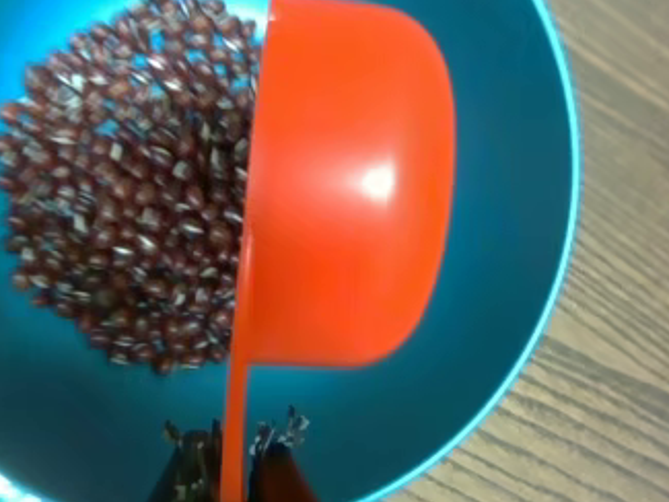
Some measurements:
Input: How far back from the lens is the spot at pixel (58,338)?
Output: roughly 18.5 cm
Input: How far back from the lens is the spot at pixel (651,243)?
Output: roughly 29.3 cm
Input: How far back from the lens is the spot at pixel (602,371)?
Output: roughly 28.8 cm
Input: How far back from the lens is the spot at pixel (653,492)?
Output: roughly 29.5 cm
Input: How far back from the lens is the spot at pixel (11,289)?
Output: roughly 17.9 cm
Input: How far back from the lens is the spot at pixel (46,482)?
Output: roughly 13.8 cm
